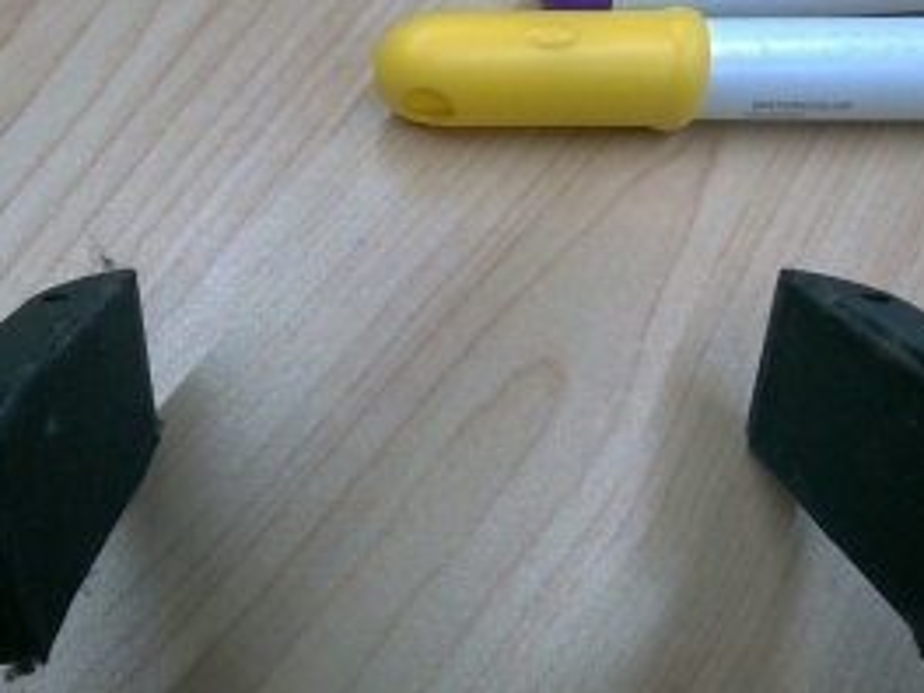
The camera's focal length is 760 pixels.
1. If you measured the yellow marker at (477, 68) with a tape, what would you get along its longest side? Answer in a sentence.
The real-world length of the yellow marker at (477, 68) comes to approximately 46 mm.
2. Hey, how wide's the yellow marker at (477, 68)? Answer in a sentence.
The yellow marker at (477, 68) is roughly 15 mm across.
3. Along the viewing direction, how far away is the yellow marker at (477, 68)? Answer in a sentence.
The camera depth at the yellow marker at (477, 68) is 106 mm.
